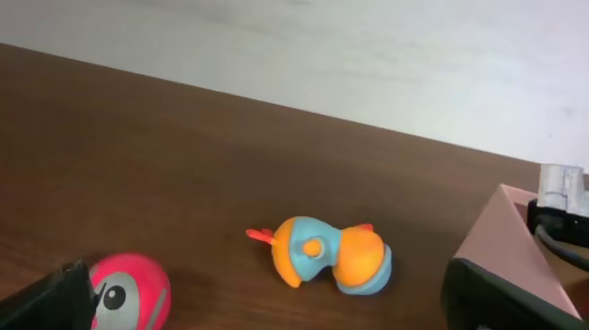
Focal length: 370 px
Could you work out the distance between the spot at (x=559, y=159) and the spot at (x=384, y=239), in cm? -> 43.6 cm.
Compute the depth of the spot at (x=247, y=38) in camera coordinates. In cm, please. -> 56.8 cm.
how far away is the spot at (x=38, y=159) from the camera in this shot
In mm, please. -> 373 mm.
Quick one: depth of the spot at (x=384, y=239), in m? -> 0.388 m.
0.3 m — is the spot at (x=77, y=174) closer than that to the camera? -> Nope.
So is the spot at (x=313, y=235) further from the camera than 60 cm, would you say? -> Nope.
